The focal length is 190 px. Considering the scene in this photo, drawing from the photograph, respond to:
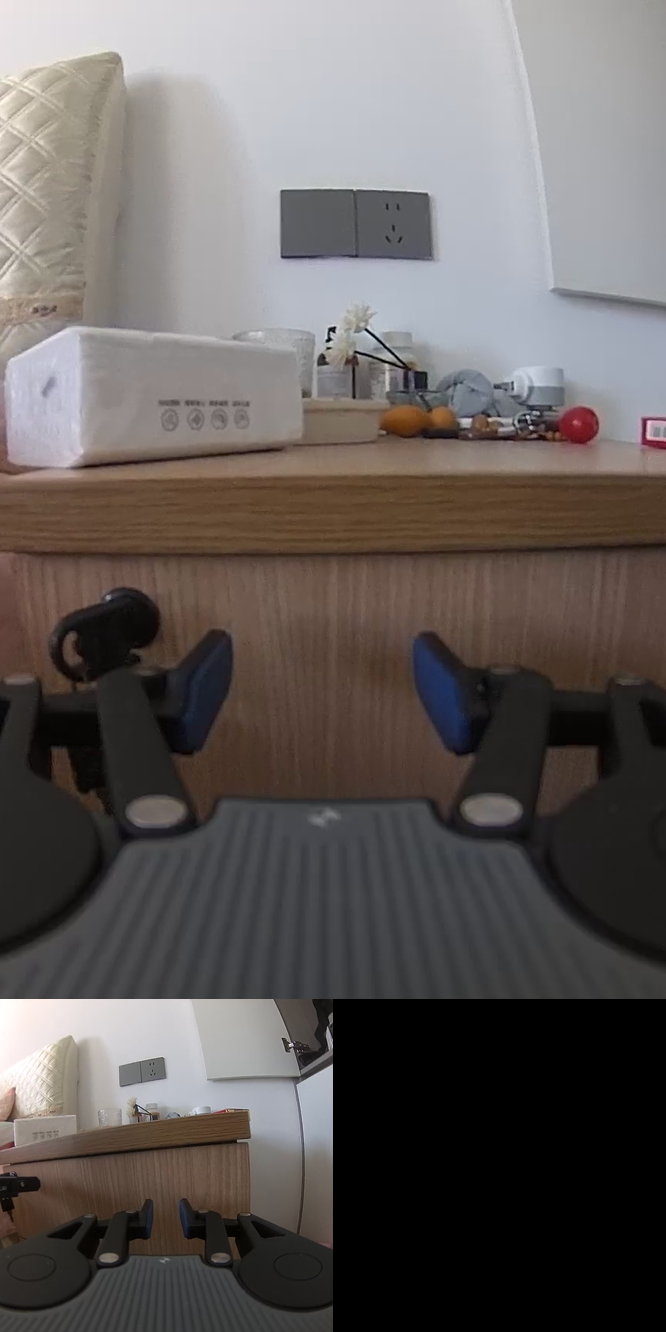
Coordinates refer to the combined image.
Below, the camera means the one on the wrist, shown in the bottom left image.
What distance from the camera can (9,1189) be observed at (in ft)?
0.442

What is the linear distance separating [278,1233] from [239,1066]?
0.606 meters

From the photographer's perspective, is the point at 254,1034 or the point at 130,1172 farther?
the point at 254,1034

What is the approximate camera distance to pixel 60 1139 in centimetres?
19.5

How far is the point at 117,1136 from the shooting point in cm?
17.9

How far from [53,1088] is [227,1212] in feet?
2.211

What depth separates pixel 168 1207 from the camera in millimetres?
187

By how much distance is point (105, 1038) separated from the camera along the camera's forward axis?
61.3 centimetres

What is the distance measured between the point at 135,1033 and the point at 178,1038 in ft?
0.570

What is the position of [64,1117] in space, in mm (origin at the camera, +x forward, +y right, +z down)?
(330, -202, -94)

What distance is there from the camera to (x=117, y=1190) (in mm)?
196

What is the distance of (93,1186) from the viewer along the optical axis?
20.2 centimetres

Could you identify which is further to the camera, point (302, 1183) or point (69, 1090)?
point (69, 1090)

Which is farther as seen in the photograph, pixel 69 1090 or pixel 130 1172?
pixel 69 1090

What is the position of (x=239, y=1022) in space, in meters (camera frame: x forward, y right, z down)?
(0.492, 0.261, -0.497)

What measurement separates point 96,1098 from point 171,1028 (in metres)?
0.384

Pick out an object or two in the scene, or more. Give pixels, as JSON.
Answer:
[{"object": "glass cup", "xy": [110, 1117]}]

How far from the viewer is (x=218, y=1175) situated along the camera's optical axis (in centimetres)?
17.1
